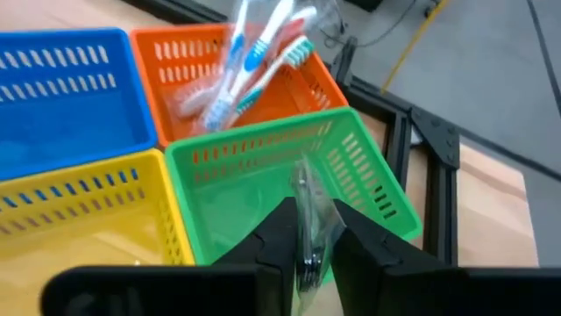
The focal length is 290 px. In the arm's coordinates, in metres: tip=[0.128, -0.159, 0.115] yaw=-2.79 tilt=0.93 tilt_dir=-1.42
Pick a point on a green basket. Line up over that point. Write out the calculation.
Green basket: at (351, 175)
Spot straight below the gripper: (254, 266)
Offset right in the picture ≈ 0.076 m
Offset up in the picture ≈ 0.072 m
Picture right, in the arm's axes = (cos(yaw), sin(yaw)) = (cos(-2.79), sin(-2.79)) = (-0.939, -0.344)
Picture up, in the arm's axes = (-sin(yaw), cos(yaw)) = (0.344, -0.939)
Move = offset right × picture right + offset up × picture up = 0.076 × (-0.939, -0.344) + 0.072 × (0.344, -0.939) = (-0.047, -0.094) m
Goal = tip + move = (0.128, -0.159) + (-0.047, -0.094) = (0.081, -0.253) m
Distance to move = √((-0.047)² + (-0.094)²) = 0.105 m
Lined up before the move (within 0.02 m)? 0.105 ≥ 0.02, so no
